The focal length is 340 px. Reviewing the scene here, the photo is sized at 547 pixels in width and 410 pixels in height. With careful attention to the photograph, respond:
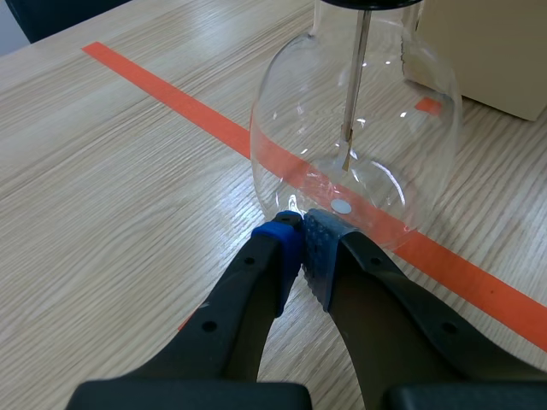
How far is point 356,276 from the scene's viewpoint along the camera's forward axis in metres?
0.09

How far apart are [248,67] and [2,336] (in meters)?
0.26

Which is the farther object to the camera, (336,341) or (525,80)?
(525,80)

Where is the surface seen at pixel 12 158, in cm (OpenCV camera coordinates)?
(-19.7, -4.0, 24.8)

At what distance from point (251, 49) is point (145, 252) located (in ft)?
0.73

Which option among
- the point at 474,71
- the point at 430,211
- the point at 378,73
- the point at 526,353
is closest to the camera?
the point at 378,73

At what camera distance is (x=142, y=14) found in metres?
0.38

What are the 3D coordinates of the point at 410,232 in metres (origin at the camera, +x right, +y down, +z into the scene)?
(0.073, 0.012, 0.182)

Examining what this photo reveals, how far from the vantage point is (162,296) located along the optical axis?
17.2 cm

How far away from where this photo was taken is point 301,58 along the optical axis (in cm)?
12.3

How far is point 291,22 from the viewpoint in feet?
1.11

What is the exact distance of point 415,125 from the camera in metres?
0.13

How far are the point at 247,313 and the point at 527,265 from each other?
161mm

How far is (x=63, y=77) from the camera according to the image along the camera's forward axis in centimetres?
31.3

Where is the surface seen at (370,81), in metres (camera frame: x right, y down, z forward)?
(0.033, -0.046, 0.117)

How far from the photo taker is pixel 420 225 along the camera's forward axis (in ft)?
0.61

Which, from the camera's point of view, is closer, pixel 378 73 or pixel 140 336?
pixel 378 73

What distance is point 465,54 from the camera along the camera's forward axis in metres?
0.22

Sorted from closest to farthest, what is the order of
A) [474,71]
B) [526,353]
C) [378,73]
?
[378,73] → [526,353] → [474,71]

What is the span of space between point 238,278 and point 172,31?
0.35 meters

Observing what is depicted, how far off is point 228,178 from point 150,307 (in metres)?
0.09

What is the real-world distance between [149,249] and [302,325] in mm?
96

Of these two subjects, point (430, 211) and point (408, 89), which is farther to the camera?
point (430, 211)
